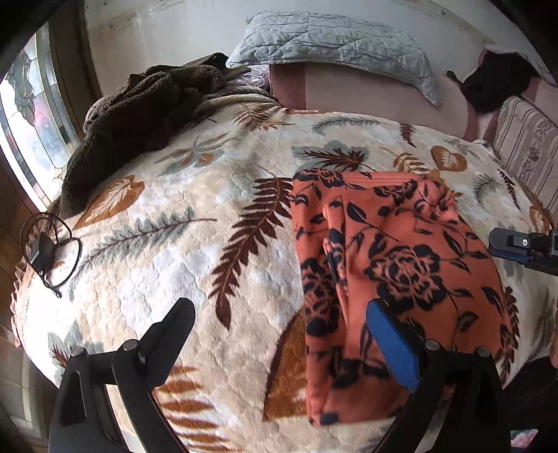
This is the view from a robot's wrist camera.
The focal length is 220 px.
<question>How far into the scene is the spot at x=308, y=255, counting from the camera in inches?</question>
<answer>The camera is 7.3in from the spot at x=308, y=255.</answer>
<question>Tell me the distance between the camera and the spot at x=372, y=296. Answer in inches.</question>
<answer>I'd estimate 5.4in.</answer>
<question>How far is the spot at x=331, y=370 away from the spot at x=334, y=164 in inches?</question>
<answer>Around 12.1in, point to point.</answer>
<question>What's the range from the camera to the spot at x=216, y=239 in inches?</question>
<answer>It's roughly 9.1in from the lens.</answer>
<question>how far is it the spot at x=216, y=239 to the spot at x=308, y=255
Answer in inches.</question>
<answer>Estimated: 4.2in.</answer>
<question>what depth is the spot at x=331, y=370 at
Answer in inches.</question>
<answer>Estimated at 4.6in.</answer>
